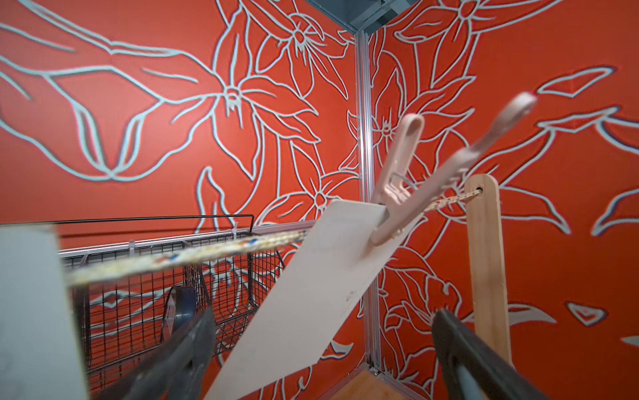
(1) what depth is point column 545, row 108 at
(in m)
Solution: 0.407 metres
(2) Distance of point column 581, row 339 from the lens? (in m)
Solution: 0.382 metres
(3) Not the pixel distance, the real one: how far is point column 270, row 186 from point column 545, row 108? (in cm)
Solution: 54.7 centimetres
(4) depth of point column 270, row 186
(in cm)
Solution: 50.1 centimetres
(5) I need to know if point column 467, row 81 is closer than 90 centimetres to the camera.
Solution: Yes
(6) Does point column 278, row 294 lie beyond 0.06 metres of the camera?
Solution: Yes
